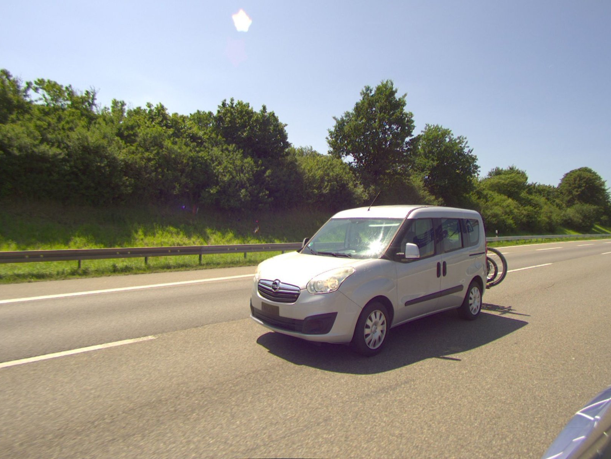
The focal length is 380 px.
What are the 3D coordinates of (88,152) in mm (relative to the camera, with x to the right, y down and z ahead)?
(-9693, -3284, 16315)

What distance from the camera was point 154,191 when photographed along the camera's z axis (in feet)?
61.3

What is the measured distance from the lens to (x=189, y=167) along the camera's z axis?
19.6 metres

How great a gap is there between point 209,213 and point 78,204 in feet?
21.1

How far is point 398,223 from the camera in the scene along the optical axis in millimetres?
5635

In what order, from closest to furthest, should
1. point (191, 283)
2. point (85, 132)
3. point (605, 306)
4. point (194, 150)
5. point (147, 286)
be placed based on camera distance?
point (605, 306)
point (147, 286)
point (191, 283)
point (85, 132)
point (194, 150)

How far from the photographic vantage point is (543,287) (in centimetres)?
999

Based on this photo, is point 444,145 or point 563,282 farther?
point 444,145

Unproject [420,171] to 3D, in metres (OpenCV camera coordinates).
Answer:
(12.23, -5.93, 41.17)

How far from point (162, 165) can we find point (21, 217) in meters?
7.08

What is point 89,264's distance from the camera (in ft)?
35.4

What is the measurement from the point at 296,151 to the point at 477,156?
73.9 ft

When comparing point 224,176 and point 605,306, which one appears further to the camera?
point 224,176

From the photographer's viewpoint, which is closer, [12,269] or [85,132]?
[12,269]

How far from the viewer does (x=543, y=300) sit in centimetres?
817

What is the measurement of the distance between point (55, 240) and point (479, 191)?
147ft

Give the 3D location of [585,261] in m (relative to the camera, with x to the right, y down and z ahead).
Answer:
(12.67, 1.39, 18.00)

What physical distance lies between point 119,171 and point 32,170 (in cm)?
347

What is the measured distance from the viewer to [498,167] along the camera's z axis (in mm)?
65184

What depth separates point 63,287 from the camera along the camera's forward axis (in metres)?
8.56

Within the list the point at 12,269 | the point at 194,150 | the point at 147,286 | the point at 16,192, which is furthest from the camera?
the point at 194,150

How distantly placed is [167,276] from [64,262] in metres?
4.41

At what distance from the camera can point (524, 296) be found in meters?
8.58
